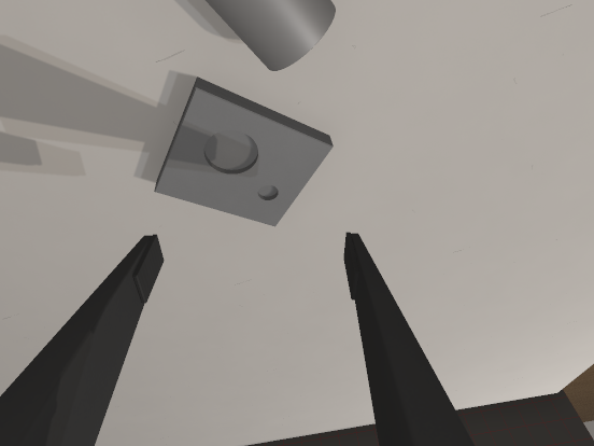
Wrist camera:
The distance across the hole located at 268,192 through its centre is 0.4 inches.
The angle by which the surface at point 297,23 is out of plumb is 75 deg.
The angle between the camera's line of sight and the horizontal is 43 deg.
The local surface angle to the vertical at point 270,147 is 90 deg.
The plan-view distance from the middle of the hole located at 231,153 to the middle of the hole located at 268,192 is 1.3 inches.
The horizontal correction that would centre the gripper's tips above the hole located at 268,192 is 0.5 inches.
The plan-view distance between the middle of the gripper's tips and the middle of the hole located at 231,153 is 0.7 inches.
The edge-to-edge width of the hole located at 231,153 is 1.0 inches.
